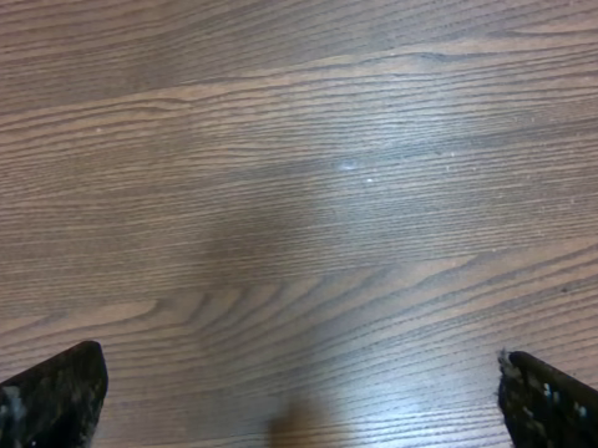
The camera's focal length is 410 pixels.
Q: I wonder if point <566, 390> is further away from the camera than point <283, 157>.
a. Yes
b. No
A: b.
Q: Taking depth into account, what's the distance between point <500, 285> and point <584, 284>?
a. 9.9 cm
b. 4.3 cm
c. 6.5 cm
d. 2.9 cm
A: c.
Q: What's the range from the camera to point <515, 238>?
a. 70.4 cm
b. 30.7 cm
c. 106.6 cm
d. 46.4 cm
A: b.
